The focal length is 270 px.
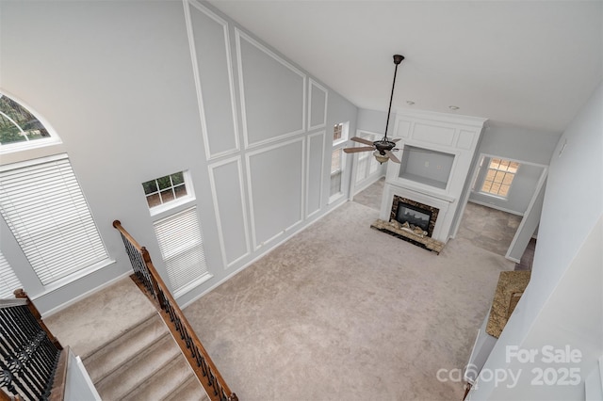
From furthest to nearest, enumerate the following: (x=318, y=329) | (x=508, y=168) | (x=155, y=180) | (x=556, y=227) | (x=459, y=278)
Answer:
1. (x=508, y=168)
2. (x=459, y=278)
3. (x=318, y=329)
4. (x=155, y=180)
5. (x=556, y=227)

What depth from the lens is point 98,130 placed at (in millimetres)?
3289

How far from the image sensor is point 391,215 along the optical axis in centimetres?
770

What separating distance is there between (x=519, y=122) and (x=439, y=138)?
55.6 inches

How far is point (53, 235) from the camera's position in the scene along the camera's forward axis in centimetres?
330

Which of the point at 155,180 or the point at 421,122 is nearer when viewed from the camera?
the point at 155,180

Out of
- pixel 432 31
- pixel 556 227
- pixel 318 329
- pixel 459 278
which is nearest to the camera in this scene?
pixel 556 227

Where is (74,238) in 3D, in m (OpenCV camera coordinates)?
(-2.90, 0.49, 3.48)

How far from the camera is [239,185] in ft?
16.9

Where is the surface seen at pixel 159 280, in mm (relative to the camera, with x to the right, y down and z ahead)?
(-1666, 935, 3197)

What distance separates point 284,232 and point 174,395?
13.2 ft

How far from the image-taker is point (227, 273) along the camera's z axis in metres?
5.73

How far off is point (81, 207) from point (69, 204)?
0.42 ft

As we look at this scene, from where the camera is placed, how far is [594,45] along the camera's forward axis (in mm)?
2516

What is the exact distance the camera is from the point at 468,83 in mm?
3939

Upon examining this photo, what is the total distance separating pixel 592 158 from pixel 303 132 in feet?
15.2

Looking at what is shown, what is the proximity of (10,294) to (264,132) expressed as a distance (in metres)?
4.11

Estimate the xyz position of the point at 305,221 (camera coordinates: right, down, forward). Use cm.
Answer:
(12, 58, 739)

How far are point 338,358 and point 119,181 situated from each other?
165 inches

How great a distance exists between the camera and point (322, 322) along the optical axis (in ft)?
16.3

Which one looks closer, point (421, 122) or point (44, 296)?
point (44, 296)

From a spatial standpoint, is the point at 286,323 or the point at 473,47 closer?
the point at 473,47

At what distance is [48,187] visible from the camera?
123 inches
